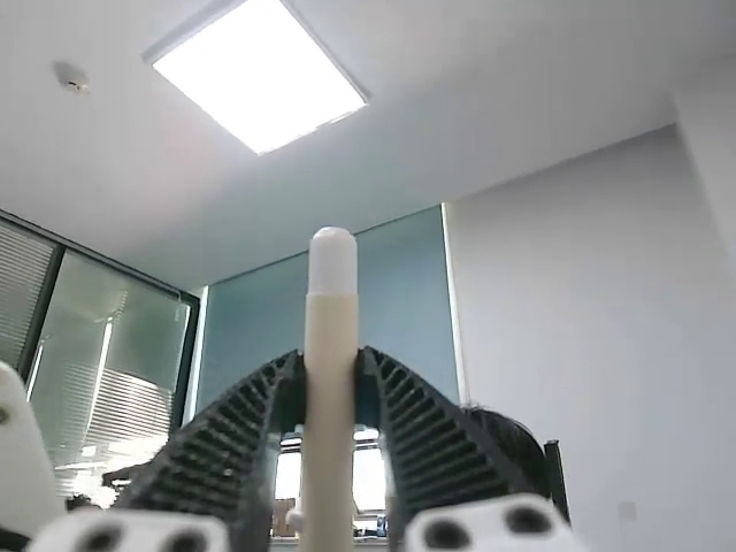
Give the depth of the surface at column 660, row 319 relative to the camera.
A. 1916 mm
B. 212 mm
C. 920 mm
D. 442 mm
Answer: A
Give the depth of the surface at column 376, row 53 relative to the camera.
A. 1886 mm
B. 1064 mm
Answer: A
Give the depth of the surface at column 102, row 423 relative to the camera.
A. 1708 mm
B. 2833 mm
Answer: B
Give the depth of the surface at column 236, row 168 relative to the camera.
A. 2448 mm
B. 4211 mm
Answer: A
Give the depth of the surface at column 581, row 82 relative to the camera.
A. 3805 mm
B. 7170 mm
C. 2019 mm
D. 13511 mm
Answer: C
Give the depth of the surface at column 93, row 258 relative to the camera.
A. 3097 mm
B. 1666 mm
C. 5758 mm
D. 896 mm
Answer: A
